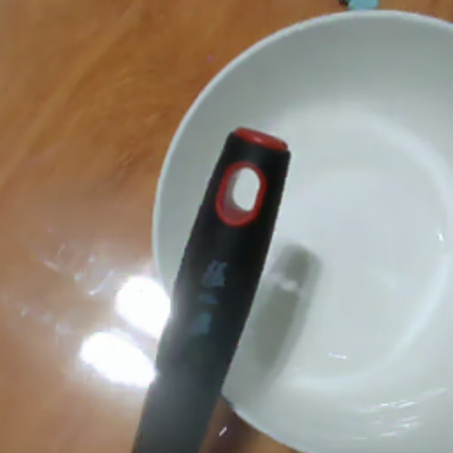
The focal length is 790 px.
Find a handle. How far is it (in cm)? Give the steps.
Position in the image: (232, 232)
Endpoints: (162, 339), (230, 358)
Size in pixels = sqrt((230 - 162)^2 + (358 - 339)^2) = 71 px
True size: about 2.2 cm
Depth = focal length * true size / size in pixels = 790 * 2.2 / 71 = 24.5 cm
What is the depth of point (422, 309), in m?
0.380
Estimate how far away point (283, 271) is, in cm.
37.9
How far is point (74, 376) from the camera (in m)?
0.381
